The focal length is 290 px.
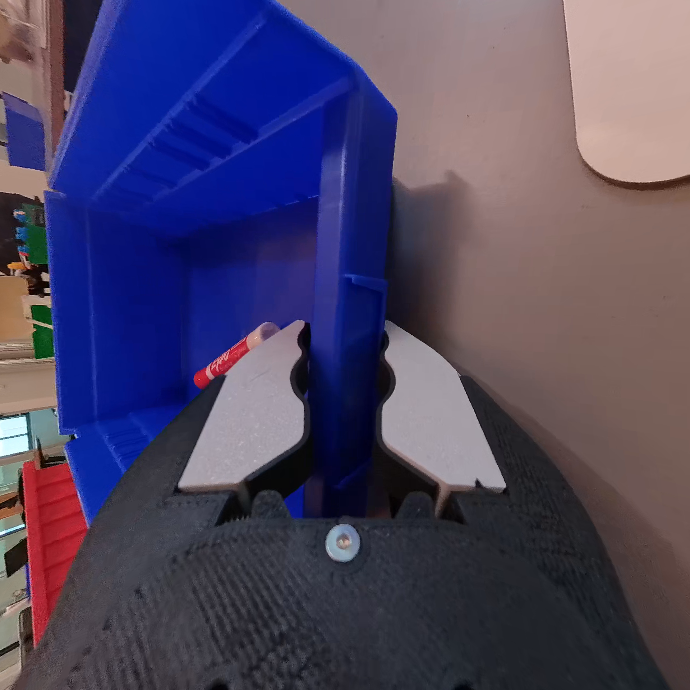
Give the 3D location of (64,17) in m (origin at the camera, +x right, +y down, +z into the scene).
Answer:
(-0.958, -1.120, 0.990)

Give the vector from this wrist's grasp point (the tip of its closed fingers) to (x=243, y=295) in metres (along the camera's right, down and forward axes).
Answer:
(-0.080, -0.030, 0.085)

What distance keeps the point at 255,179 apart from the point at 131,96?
0.188ft

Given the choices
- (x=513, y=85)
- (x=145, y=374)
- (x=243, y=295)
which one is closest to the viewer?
(x=513, y=85)

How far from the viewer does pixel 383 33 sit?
0.454ft

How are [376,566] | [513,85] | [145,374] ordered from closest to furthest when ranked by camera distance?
[376,566] → [513,85] → [145,374]

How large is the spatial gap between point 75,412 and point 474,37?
37.6 centimetres

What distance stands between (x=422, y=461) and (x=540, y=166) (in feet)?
0.35

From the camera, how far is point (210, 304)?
0.887 ft

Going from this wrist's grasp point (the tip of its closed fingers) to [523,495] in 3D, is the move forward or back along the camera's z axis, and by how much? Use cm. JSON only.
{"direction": "back", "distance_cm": 8.3}

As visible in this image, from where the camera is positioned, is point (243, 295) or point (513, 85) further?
point (243, 295)

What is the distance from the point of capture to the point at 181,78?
4.00 inches

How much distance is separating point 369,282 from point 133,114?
12.8 centimetres

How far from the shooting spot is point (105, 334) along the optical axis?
27.0cm

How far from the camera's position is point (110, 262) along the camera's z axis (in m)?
0.26

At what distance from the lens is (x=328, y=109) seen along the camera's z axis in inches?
3.80

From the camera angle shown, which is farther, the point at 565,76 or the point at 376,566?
the point at 565,76

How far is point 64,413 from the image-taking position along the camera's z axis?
0.26 meters

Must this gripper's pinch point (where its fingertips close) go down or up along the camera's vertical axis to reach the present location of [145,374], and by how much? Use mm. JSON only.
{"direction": "down", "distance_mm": 39}

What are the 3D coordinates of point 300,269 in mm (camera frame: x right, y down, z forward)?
(-27, -47, 179)

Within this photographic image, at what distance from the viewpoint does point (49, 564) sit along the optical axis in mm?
388

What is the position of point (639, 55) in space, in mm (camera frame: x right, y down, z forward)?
(85, -83, 83)

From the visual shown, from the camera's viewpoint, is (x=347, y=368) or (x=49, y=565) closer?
(x=347, y=368)

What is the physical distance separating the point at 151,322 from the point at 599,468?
35.2 centimetres

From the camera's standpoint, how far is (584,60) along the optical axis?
0.09 metres

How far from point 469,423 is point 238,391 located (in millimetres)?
66

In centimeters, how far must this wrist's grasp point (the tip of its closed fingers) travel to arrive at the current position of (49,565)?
55.4
